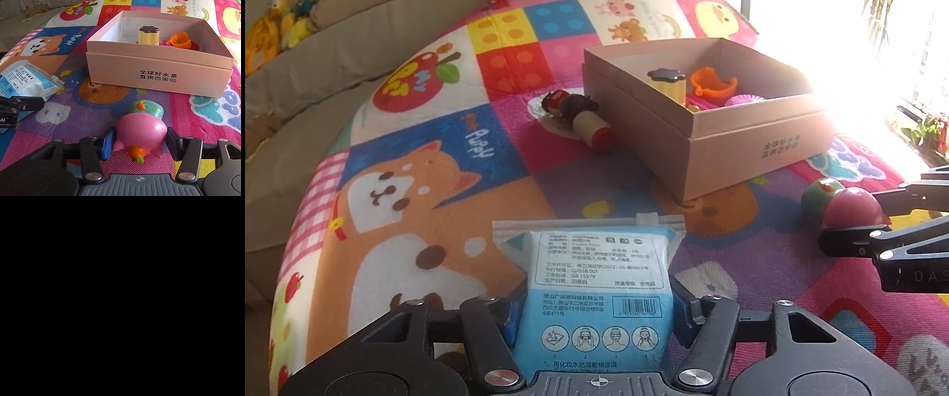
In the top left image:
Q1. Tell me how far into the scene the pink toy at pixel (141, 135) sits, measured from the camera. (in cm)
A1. Around 11cm.

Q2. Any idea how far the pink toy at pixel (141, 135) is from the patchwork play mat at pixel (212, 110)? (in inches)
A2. The distance is about 5in.

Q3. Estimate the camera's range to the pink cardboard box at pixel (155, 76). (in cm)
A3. The depth is 20cm.

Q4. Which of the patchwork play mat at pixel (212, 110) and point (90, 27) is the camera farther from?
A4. It's point (90, 27).

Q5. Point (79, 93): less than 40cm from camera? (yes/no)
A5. yes

